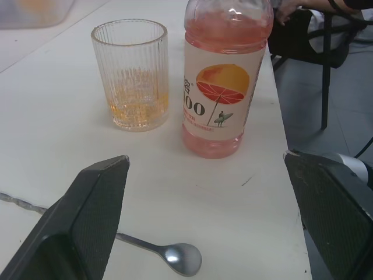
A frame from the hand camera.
Operator: Give the depth of the spot at column 226, row 158 relative to the camera. (Unit: inches) Answer in JSON.
Robot: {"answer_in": 9.1}
Operator: Along the viewing direction, how far away is the spot at column 238, row 22 in inches? Answer in JSON.
Robot: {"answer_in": 6.0}
Operator: Depth reading at the spot at column 186, row 68 in inches? Answer in JSON.
Robot: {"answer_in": 7.4}
